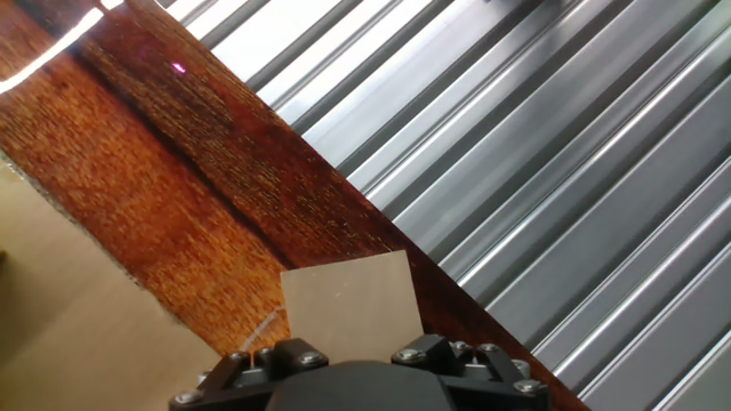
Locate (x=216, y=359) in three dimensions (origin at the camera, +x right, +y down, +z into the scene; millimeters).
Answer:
(-91, 95, 309)

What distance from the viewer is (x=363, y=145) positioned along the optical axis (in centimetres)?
33.2

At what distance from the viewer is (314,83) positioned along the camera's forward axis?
0.334 m

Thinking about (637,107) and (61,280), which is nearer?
(61,280)

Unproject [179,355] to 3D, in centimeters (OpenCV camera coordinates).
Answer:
(-11.3, 9.2, 30.9)

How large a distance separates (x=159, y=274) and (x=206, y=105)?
0.109m

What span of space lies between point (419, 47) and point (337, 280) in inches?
7.11

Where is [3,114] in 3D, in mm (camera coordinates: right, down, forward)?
(-228, -54, 323)

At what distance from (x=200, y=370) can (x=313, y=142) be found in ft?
0.507

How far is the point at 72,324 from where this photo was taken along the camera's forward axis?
307 millimetres

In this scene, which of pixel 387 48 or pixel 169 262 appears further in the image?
pixel 387 48

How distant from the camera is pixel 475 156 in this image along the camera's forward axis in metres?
0.334

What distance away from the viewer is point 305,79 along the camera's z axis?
33.4cm

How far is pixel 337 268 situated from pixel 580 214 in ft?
0.596

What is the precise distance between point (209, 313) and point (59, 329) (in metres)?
0.086

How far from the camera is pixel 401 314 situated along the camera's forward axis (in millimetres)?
230

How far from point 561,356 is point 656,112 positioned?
0.171 meters

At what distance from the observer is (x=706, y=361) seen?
0.326 meters

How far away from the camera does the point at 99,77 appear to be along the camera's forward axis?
328 millimetres

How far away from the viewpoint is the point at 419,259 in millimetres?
325

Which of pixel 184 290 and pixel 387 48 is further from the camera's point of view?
pixel 387 48
